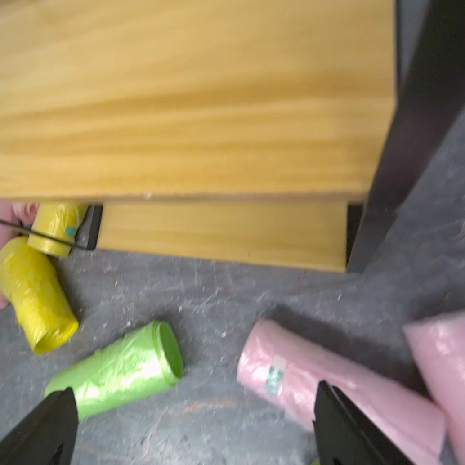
### In a mirror-image copy of this photo, is the yellow roll at (28, 283) to the right or left of the green roll at (132, 369)? Return JSON.
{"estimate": "right"}

### In the camera view, does sliding the yellow roll at (28, 283) toward the green roll at (132, 369) mean moving it right or left? Return JSON.
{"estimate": "right"}

